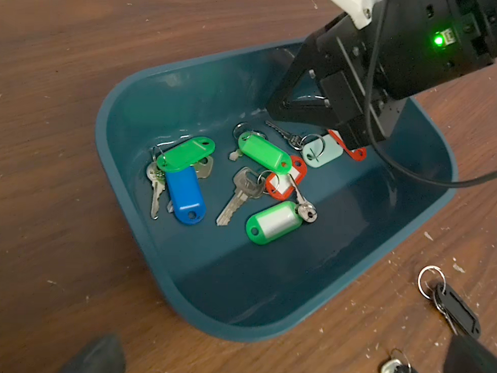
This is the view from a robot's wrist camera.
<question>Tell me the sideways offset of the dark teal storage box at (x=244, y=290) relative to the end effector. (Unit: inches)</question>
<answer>0.9 inches to the left</answer>
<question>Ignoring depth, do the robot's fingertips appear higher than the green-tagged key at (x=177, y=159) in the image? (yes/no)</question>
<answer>No</answer>
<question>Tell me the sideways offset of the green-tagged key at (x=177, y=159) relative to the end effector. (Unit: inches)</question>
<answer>3.0 inches to the left</answer>
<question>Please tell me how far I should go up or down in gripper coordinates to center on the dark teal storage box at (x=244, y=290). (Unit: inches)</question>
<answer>3.9 inches down</answer>
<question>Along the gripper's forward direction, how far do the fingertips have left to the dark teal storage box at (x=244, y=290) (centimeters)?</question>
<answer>10.6 centimeters</answer>
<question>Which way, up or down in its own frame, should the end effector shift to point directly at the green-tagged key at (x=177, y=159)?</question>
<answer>Down</answer>
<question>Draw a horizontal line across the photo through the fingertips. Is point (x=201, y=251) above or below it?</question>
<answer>Above</answer>
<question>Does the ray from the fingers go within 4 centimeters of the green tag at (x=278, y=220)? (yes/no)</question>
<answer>No</answer>
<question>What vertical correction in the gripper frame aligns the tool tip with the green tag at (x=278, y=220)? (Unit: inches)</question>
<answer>3.0 inches down</answer>
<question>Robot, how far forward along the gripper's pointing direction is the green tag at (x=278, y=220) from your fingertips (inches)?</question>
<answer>5.8 inches</answer>
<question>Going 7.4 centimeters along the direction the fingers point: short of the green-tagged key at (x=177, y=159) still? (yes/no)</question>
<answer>Yes</answer>
